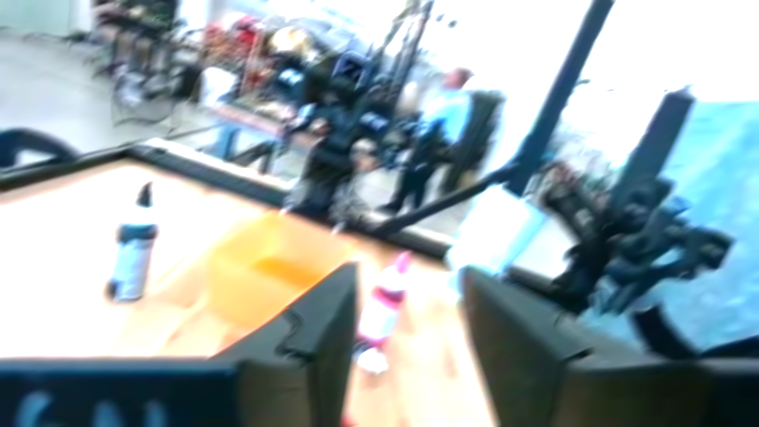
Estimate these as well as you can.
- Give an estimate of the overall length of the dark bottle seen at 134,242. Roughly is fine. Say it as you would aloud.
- Twelve centimetres
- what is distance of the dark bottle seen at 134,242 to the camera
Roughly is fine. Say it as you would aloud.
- Thirty-five centimetres
